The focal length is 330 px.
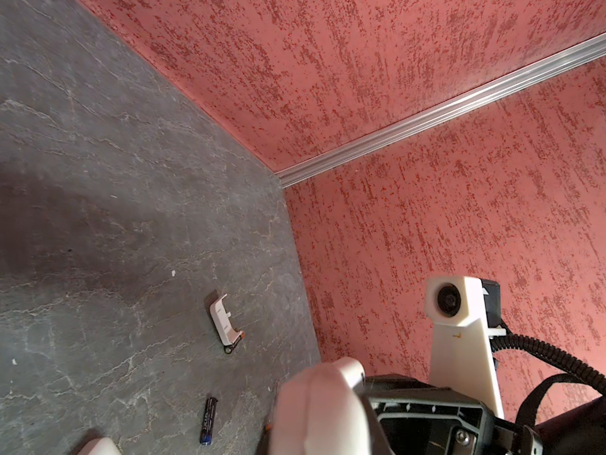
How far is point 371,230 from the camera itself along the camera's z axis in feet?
2.739

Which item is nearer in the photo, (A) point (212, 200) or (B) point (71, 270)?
(B) point (71, 270)

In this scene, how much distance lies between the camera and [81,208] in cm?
30.4

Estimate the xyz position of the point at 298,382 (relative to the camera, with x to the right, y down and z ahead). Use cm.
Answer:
(-0.1, 3.2, 7.2)

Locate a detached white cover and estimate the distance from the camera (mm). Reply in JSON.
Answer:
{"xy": [222, 318], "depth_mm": 440}

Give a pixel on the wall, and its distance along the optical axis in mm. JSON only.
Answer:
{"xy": [518, 241], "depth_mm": 716}

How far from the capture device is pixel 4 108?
26.8 centimetres

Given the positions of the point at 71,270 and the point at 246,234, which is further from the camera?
the point at 246,234

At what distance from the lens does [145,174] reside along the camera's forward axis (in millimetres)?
396

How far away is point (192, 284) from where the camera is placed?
412 millimetres

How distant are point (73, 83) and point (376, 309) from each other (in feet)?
2.261

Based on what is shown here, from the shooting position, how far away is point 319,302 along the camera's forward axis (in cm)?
84.7

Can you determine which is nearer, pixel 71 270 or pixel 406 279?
pixel 71 270

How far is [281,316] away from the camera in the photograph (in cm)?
62.2

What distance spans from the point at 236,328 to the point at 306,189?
515 mm

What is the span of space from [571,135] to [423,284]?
467 millimetres

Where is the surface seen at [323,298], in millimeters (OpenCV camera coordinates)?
(56, 171, 845)

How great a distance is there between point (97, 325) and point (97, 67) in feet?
0.865

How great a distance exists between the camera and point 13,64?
287 mm
